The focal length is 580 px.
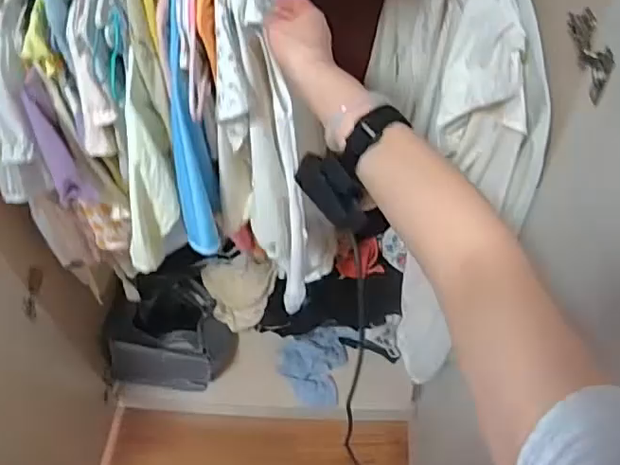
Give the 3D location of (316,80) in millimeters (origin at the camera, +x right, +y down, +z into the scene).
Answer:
(10, -128, 489)

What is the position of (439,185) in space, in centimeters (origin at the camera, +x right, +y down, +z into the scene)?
(8.9, -3.1, 38.8)

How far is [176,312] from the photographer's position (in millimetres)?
1411

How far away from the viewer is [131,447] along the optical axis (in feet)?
4.608

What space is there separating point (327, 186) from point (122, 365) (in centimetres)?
105.6

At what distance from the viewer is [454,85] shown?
71.4 centimetres

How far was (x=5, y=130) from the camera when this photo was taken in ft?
2.049

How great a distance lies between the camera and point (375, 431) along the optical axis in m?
1.392

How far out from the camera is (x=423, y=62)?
0.923 m

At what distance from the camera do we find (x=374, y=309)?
1431 mm

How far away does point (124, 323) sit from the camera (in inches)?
52.03

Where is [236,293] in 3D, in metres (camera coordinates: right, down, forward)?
(-0.183, 0.153, 1.452)

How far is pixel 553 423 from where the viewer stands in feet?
0.796
